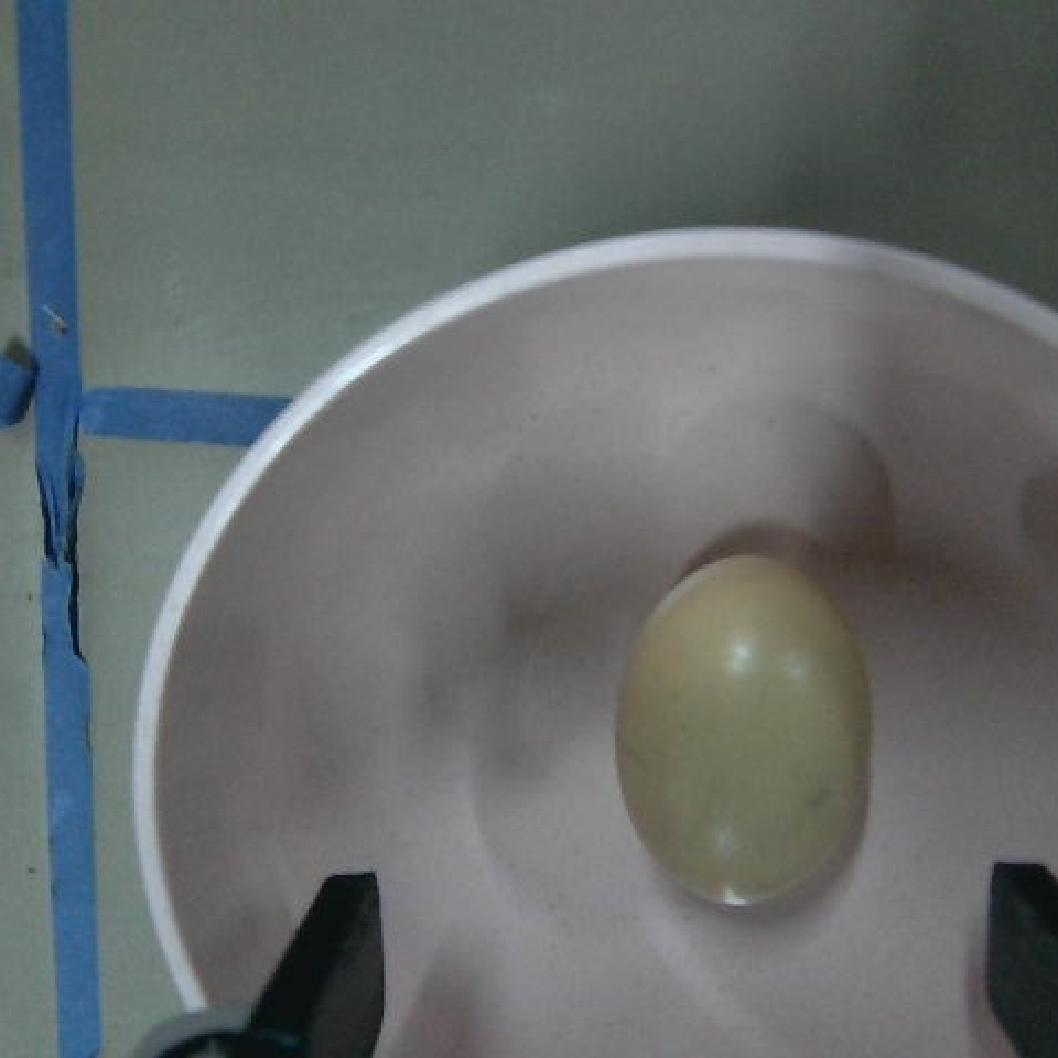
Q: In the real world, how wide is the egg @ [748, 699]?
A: 4.1 cm
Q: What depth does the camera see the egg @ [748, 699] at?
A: 16.0 cm
